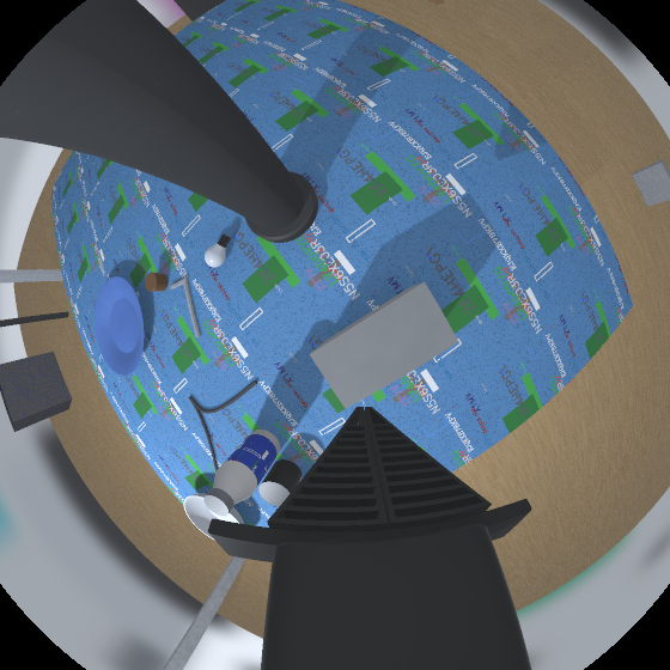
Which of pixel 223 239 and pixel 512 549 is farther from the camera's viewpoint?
pixel 512 549

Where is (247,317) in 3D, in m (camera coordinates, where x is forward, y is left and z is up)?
(0.316, 0.112, 0.022)

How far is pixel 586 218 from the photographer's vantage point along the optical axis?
22.2 cm

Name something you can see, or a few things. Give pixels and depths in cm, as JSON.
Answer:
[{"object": "bottle", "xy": [242, 471], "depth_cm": 24.3}, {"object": "block", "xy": [384, 345], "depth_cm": 21.3}, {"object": "bowl", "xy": [205, 515], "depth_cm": 37.6}, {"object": "cylinder", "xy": [280, 481], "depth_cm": 29.0}, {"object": "hex key", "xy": [189, 303], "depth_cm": 32.1}, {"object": "bulb", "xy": [217, 251], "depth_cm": 28.7}]

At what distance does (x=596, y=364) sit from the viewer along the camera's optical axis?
1019 millimetres

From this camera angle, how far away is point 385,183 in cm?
26.8

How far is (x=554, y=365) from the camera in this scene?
0.262 meters

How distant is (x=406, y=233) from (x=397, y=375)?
0.163m

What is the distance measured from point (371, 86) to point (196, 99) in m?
0.324

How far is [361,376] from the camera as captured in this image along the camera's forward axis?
0.719ft

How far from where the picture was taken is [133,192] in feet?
1.060

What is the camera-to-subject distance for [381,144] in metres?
0.260

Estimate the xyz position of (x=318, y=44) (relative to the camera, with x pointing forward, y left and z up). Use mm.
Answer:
(238, 27, 491)

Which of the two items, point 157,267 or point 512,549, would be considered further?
point 512,549

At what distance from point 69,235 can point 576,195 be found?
1.029 metres

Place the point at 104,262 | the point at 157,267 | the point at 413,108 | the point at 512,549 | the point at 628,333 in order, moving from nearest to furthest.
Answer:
the point at 413,108 → the point at 157,267 → the point at 104,262 → the point at 628,333 → the point at 512,549

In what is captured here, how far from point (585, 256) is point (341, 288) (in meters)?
0.356

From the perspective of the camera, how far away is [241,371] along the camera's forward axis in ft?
1.077
